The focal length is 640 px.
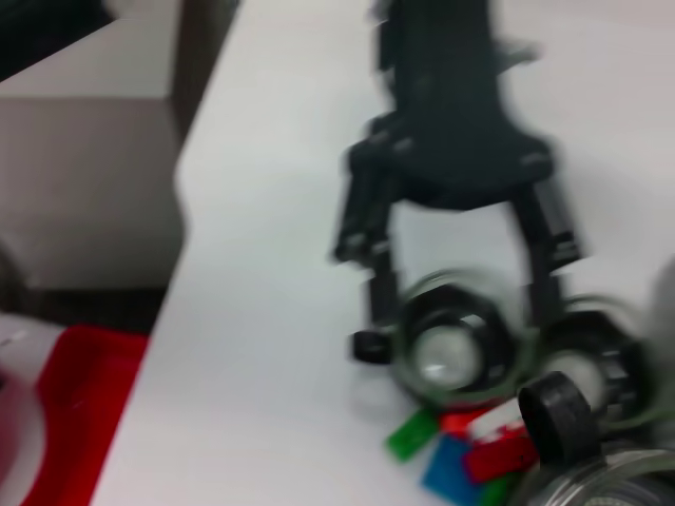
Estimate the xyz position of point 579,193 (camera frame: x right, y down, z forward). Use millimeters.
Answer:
(164, -44, 447)

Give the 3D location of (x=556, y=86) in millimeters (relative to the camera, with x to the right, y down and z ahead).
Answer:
(161, -129, 488)

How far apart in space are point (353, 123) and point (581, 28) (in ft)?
0.677

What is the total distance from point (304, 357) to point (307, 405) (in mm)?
29

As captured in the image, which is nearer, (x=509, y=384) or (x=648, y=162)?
(x=509, y=384)

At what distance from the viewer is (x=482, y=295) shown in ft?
1.256

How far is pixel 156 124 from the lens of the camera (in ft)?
2.422

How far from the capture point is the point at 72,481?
2.641ft

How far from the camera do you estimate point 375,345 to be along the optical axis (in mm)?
364

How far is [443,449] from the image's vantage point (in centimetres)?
35.6

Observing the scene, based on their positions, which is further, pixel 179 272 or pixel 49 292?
pixel 49 292

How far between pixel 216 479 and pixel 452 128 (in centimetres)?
22.8

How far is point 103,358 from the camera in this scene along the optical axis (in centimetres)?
85.6

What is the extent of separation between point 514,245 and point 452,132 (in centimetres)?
17.6

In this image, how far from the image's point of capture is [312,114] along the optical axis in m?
0.470

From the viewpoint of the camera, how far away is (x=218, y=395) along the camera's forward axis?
37.6 cm

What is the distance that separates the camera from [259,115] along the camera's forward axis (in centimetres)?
46.8

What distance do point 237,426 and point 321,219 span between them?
0.476 ft

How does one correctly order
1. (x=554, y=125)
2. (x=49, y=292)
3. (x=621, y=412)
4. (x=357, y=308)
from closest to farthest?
(x=621, y=412)
(x=357, y=308)
(x=554, y=125)
(x=49, y=292)

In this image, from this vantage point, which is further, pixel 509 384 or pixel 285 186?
pixel 285 186

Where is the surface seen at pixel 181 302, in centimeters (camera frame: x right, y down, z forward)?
(-10.2, 2.9, 40.2)

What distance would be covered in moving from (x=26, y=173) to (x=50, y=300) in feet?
1.395

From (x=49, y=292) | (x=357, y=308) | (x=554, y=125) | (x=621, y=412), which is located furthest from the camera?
(x=49, y=292)
